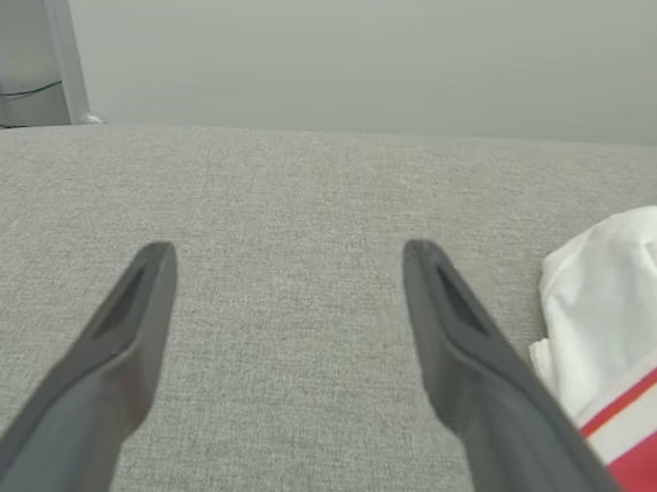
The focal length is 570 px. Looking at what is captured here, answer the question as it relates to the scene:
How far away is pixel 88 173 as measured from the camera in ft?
1.16

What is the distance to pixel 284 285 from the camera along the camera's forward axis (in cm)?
26.8

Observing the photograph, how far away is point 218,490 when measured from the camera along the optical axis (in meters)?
0.19

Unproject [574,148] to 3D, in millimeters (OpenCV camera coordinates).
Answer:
(173, -70, 419)

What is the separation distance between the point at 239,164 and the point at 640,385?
25.1 centimetres

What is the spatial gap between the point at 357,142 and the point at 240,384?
23.2 centimetres

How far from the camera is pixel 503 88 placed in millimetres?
634

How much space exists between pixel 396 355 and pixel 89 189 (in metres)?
0.21

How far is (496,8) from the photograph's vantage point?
0.58m

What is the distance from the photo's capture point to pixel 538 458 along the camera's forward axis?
0.07 metres

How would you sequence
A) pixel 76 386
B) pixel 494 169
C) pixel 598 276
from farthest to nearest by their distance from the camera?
pixel 494 169 > pixel 598 276 > pixel 76 386

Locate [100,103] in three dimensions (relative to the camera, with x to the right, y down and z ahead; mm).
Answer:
(-282, -178, 671)

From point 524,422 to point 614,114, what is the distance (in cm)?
66.3

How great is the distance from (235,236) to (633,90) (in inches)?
20.52

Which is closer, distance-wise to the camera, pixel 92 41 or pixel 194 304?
pixel 194 304

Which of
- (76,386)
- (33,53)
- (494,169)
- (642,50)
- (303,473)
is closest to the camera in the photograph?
(76,386)

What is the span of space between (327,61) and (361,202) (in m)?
0.34

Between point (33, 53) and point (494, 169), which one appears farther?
point (33, 53)

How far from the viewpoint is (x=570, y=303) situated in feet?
0.80

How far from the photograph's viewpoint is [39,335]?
0.781ft

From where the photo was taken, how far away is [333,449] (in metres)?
0.21

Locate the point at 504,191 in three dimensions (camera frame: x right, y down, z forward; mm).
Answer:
(103, -33, 349)

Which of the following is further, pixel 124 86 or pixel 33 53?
pixel 33 53
